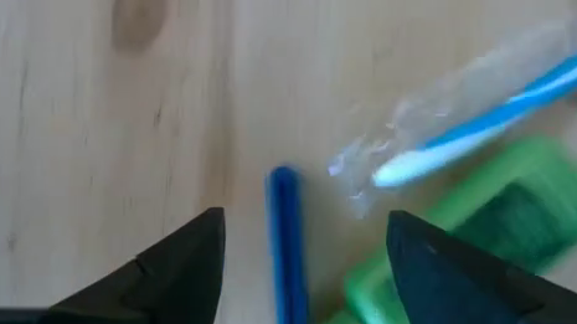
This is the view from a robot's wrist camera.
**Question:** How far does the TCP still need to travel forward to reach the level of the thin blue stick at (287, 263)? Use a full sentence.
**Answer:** The forward offset of the thin blue stick at (287, 263) from the gripper's fingertips along the gripper's axis is 0.014 m.

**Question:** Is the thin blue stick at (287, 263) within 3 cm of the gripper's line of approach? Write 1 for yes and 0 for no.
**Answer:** 1

